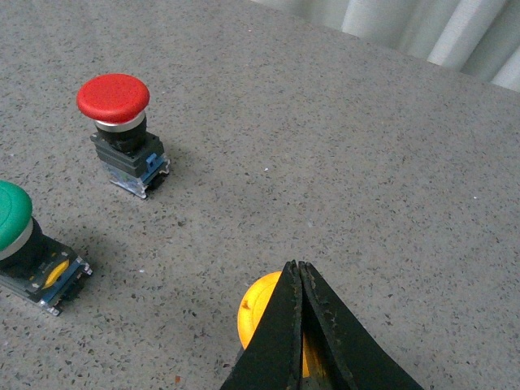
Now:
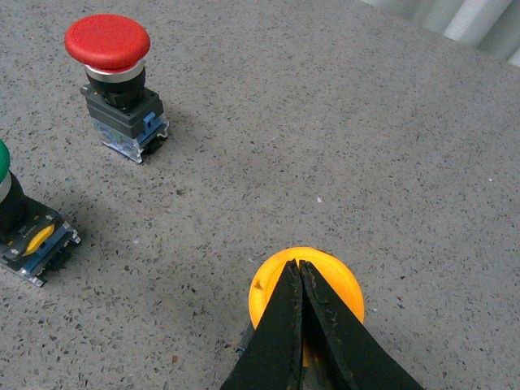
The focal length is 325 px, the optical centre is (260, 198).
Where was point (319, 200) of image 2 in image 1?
[310, 225]
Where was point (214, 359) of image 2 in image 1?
[213, 378]
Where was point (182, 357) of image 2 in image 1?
[184, 377]
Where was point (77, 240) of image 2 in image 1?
[89, 272]
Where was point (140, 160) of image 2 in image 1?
[144, 196]
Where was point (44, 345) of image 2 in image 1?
[60, 369]
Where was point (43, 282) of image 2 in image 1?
[59, 311]
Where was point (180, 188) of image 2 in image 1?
[181, 220]
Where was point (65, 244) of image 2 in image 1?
[78, 276]
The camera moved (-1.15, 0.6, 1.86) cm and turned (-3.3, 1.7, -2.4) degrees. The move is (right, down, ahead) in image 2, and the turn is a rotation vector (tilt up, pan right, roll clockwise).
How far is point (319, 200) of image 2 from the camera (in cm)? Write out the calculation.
Same point in image 1: (310, 225)
Lens distortion: small
Without the rotation = (310, 225) rotated by (3.3, -1.7, 2.4) degrees = (299, 208)
Parallax in x = 299 - 319 = -20 px
Pixels from centre = 299 - 260 = 39 px
Depth = (focal length * move right - pixels from centre * move ahead) / parallax = (325 * (-1.15) - 39 * 1.86) / (-20) = (-373.75 - 72.54) / (-20) = -446.29 / (-20) = 22.3 cm
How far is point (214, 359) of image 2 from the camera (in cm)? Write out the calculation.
Same point in image 1: (213, 378)
Lens distortion: small
Without the rotation = (213, 378) rotated by (3.3, -1.7, 2.4) degrees = (198, 353)
Parallax in x = 198 - 214 = -16 px
Pixels from centre = 198 - 260 = -62 px
Depth = (focal length * move right - pixels from centre * move ahead) / parallax = (325 * (-1.15) - (-62) * 1.86) / (-16) = (-373.75 - (-115.32)) / (-16) = -258.43 / (-16) = 16.2 cm
